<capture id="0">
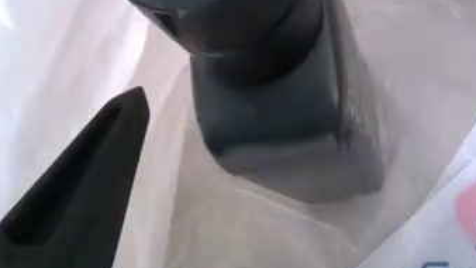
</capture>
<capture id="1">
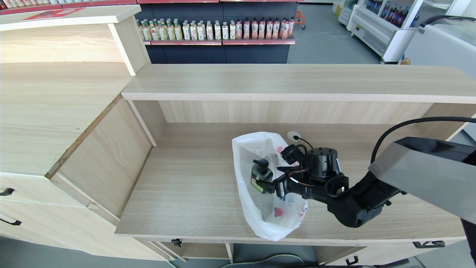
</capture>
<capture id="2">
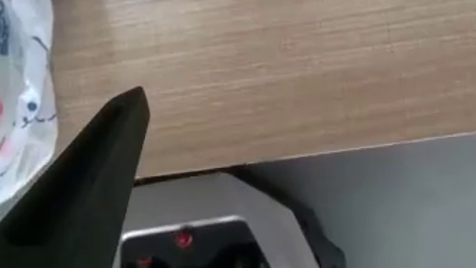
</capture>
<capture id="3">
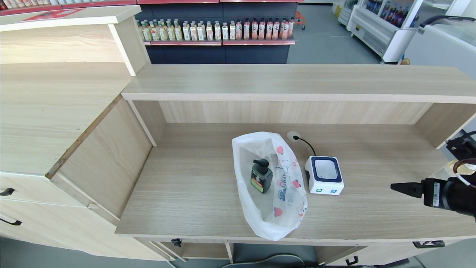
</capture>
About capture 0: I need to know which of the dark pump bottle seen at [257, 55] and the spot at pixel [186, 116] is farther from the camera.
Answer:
spot at pixel [186, 116]
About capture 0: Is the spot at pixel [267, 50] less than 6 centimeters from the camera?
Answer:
Nope.
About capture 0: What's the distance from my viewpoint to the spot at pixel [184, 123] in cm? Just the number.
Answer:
20.4
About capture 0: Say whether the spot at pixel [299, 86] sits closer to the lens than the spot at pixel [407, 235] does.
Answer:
Yep.
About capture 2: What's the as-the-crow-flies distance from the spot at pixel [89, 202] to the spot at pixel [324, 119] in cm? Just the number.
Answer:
24.7
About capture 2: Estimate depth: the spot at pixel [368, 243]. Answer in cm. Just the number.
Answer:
105.7
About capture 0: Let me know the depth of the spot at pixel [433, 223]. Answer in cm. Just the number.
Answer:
16.8
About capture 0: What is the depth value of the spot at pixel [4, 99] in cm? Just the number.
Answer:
13.3
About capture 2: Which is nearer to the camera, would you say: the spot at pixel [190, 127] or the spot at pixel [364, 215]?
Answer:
spot at pixel [190, 127]
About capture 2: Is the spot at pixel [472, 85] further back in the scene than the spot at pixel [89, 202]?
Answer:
Yep.
